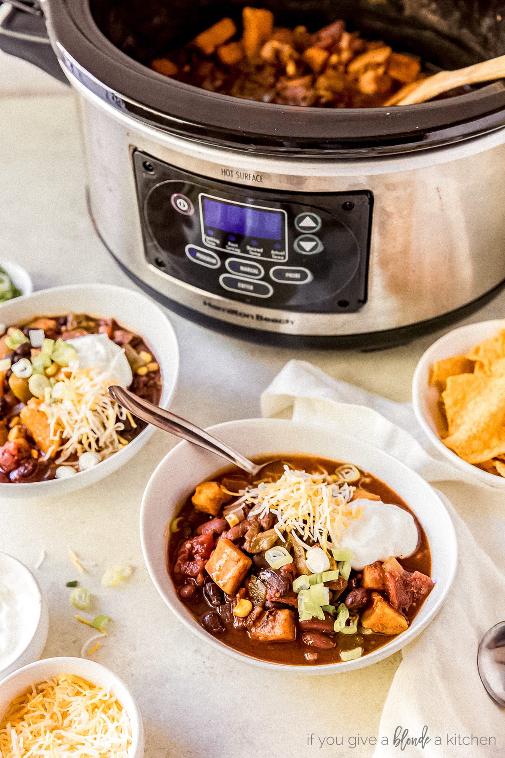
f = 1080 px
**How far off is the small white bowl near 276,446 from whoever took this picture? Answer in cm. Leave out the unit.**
58.5

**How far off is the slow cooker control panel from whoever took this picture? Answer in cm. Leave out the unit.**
58.9

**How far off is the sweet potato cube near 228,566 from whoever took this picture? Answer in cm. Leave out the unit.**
52.4

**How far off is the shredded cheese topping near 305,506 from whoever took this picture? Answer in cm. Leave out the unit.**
53.0

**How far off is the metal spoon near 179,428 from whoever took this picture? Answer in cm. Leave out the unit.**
56.2

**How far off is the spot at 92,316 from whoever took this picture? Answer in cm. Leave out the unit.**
66.1

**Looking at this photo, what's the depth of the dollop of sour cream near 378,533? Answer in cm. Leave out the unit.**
53.3

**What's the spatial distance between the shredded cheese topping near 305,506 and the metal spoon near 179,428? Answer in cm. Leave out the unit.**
8.0

